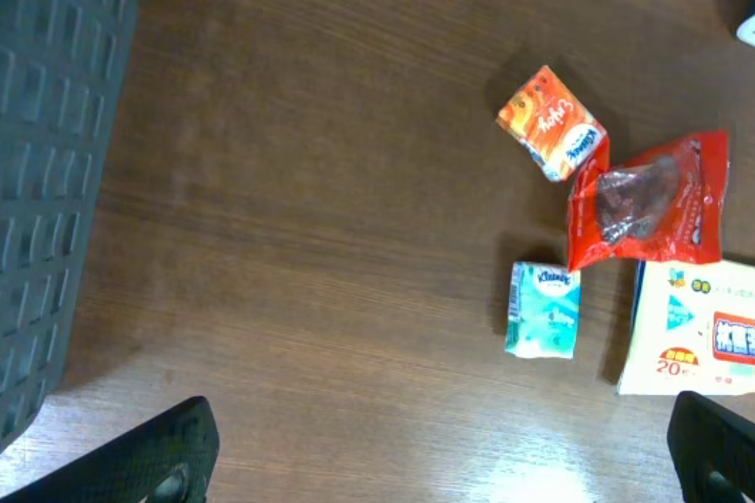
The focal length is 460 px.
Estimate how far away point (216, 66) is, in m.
0.33
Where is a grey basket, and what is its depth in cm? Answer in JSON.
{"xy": [61, 40], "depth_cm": 23.6}
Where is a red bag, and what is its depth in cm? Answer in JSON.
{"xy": [646, 206], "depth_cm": 36.8}
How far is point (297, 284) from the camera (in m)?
0.36
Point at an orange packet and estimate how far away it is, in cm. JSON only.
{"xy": [545, 115], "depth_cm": 35.3}
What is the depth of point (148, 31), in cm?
32.1
